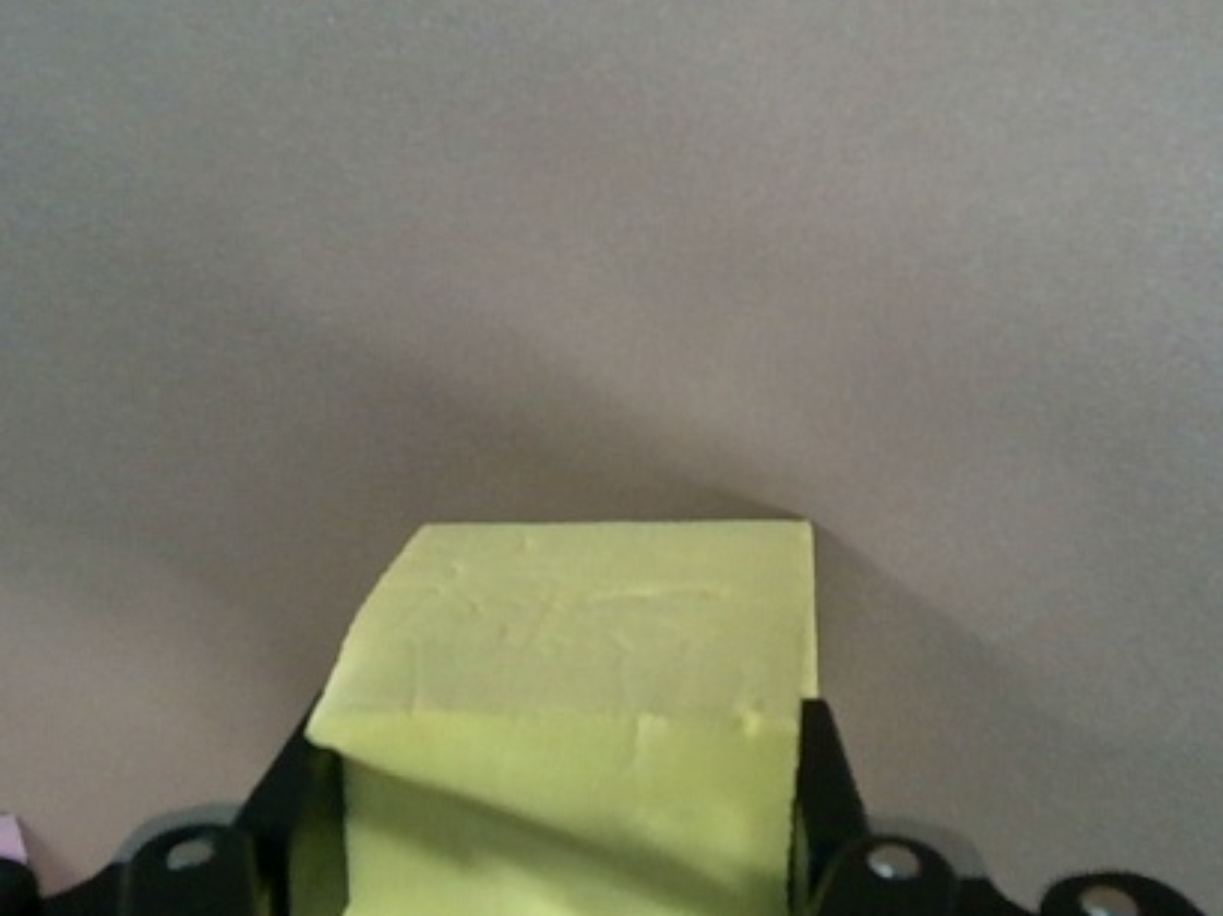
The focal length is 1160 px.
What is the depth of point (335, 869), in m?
0.14
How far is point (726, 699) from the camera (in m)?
0.14
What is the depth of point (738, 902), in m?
0.14
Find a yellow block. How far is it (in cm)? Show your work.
Pixel: (559, 711)
Edge pixels: (347, 789), (791, 789)
Apparent size = 791 − 347 = 444 px
Real size ≈ 5.3 cm
Distance = focal length × real size / apparent size = 1160 × 5.3 / 444 = 13.8 cm
